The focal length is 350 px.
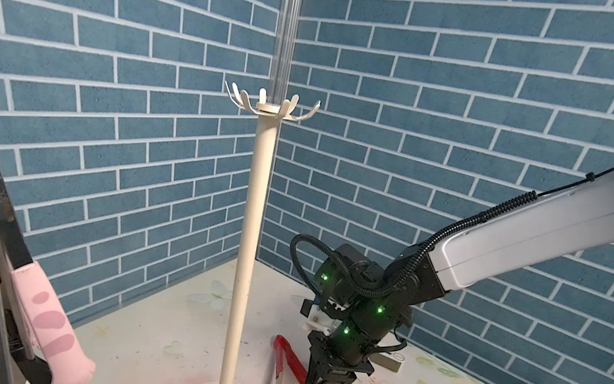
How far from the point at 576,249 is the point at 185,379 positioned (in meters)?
0.514

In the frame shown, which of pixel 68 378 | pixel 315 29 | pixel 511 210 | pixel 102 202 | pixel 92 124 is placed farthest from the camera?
pixel 315 29

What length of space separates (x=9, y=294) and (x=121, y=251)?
0.515 meters

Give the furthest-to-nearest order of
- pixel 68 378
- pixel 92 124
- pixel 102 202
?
pixel 102 202
pixel 92 124
pixel 68 378

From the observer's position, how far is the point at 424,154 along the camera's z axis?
78.3 centimetres

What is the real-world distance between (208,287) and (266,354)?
8.65 inches

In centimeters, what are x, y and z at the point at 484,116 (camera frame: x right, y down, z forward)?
(31.3, -11.6, 72.6)

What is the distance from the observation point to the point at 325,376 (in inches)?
18.51

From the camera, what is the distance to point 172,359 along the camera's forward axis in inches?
20.88

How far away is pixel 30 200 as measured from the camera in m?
0.473

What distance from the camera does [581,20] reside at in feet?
2.151

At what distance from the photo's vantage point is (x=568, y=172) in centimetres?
67.5

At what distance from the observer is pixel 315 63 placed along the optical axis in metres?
0.876

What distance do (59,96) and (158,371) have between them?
0.412 meters

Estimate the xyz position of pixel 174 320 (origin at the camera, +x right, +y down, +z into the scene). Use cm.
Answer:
(-25.4, 22.9, 61.6)

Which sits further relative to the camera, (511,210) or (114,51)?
(114,51)

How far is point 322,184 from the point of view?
90.1 cm

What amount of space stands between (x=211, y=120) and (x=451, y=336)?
0.687m

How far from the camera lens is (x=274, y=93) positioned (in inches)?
35.80

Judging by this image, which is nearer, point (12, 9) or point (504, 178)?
point (12, 9)

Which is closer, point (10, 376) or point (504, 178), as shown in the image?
point (10, 376)

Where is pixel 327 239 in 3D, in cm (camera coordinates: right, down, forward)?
(4.8, 12.2, 91.5)

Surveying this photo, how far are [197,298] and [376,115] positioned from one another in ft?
1.740
